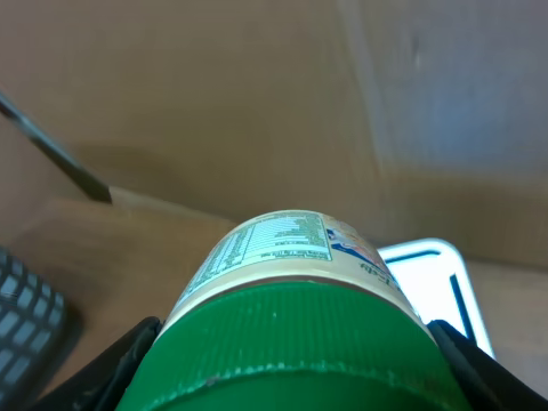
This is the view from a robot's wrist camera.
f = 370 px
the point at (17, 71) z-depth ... 21.3 inches.
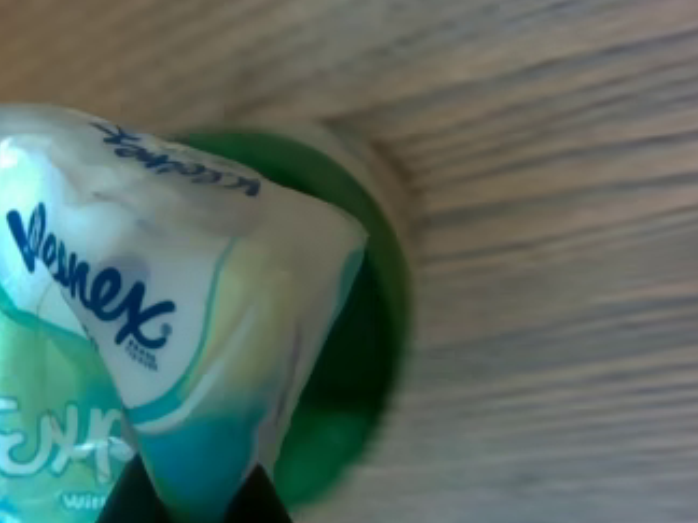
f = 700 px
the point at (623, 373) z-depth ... 7.5 inches.
